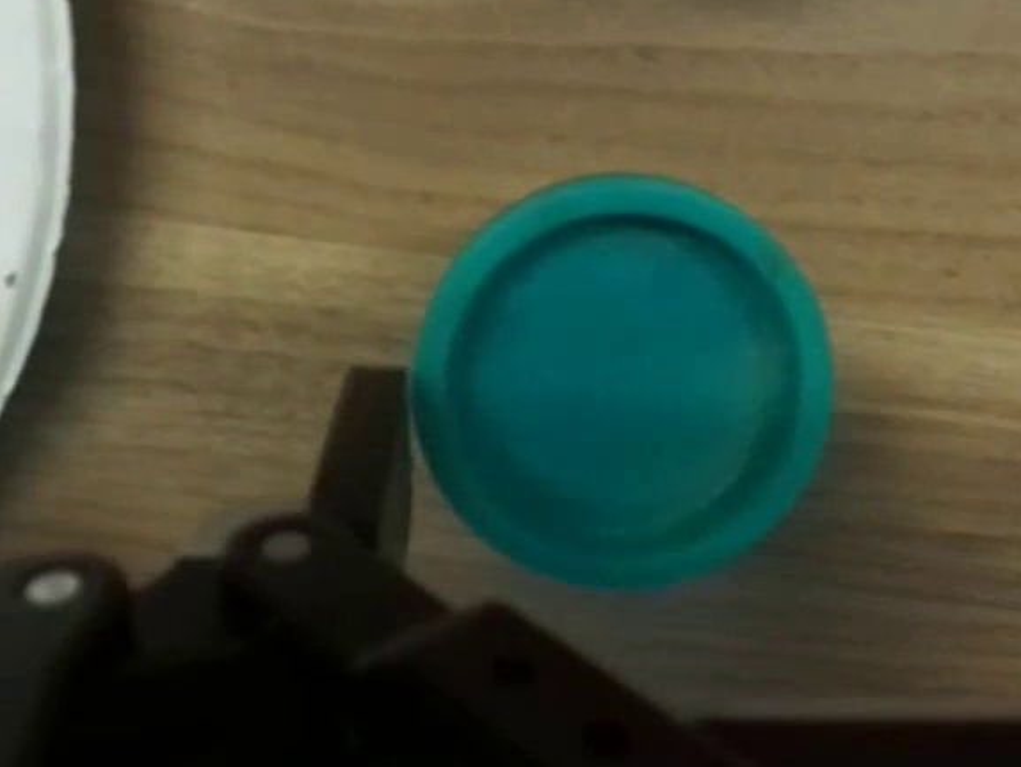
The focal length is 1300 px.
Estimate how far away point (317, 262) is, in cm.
21.0
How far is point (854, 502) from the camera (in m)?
0.219
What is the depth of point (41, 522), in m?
0.215
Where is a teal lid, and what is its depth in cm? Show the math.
Position in the image: (625, 363)
Endpoints: (413, 381), (831, 381)
Span in pixels = 831 - 413 = 418 px
Physical span ≈ 5.1 cm
Depth = focal length * physical span / span in pixels = 1300 * 5.1 / 418 = 15.9 cm
